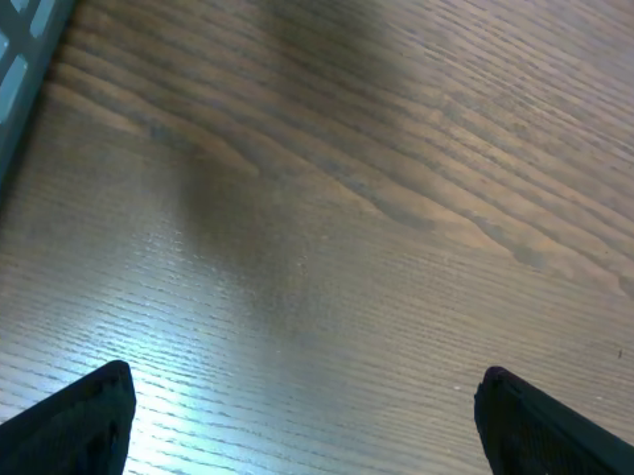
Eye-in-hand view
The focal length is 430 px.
### Please report how much more distance separates the camera from pixel (x=375, y=38) than from pixel (x=73, y=434). [metres]
0.174 metres

### Looking at this photo, what's the depth of pixel (x=68, y=334)? [metres]
0.209 metres

### From the camera, how far is pixel (x=185, y=158)? [metres]
0.223 metres

